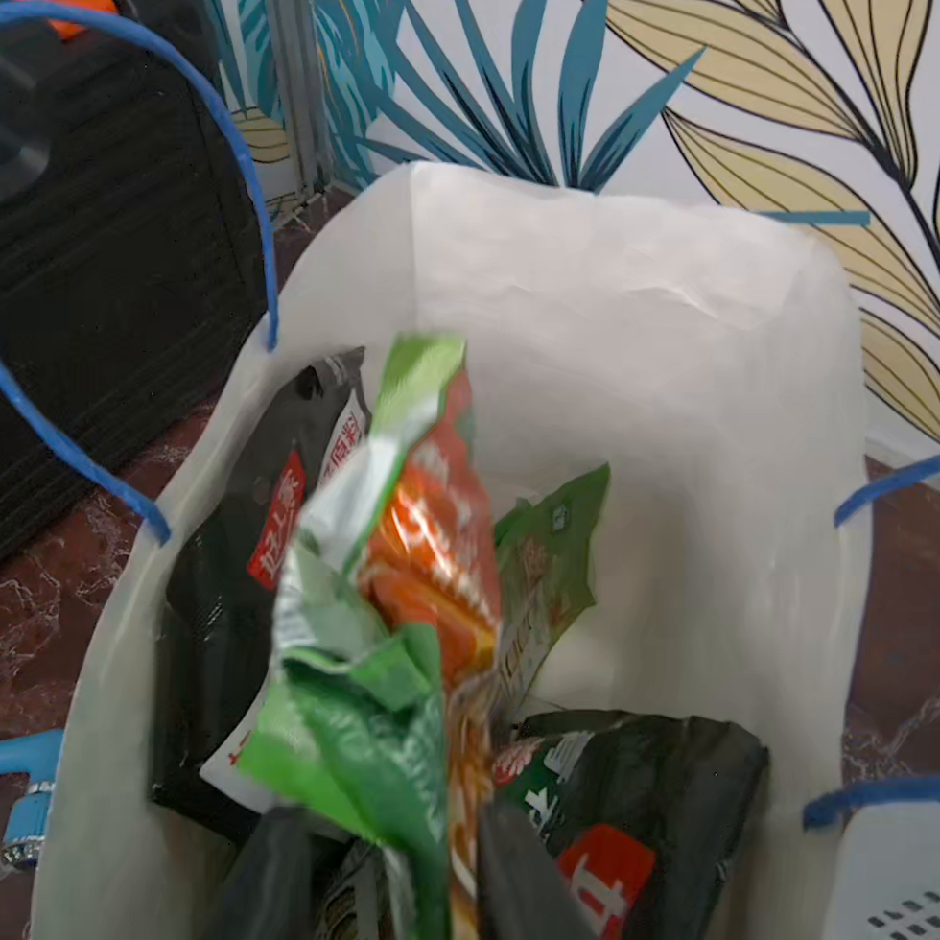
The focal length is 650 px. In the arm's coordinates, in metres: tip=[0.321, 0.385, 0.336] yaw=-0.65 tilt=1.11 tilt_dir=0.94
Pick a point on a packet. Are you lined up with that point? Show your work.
Packet: at (633, 794)
Going straight down, the gripper lands at: (396, 841)
Error right in the picture ~ 0.064 m
Error up in the picture ~ 0.025 m
Picture right, in the arm's axes = (cos(yaw), sin(yaw)) = (cos(-0.65), sin(-0.65)) = (0.796, -0.605)
Picture up, in the arm's axes = (-sin(yaw), cos(yaw)) = (0.605, 0.796)
Move = error right * picture right + error up * picture up = 0.064 * (0.796, -0.605) + 0.025 * (0.605, 0.796) = (0.066, -0.019) m
New position = tip + move = (0.321, 0.385) + (0.066, -0.019) = (0.387, 0.366) m
Distance to move = sqrt(0.066**2 + (-0.019)**2) = 0.069 m
Lined up (within 0.02 m)? 0.069 >= 0.02, so no
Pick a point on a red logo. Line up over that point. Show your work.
Red logo: at (282, 498)
Going straight down, the gripper lands at: (396, 841)
Error right in the picture ~ -0.045 m
Error up in the picture ~ 0.113 m
Picture right, in the arm's axes = (cos(yaw), sin(yaw)) = (cos(-0.65), sin(-0.65)) = (0.796, -0.605)
Picture up, in the arm's axes = (-sin(yaw), cos(yaw)) = (0.605, 0.796)
Move = error right * picture right + error up * picture up = -0.045 * (0.796, -0.605) + 0.113 * (0.605, 0.796) = (0.033, 0.117) m
New position = tip + move = (0.321, 0.385) + (0.033, 0.117) = (0.354, 0.502) m
Distance to move = sqrt(0.033**2 + 0.117**2) = 0.122 m
Lined up to begin with (within 0.02 m)? 0.122 >= 0.02, so no
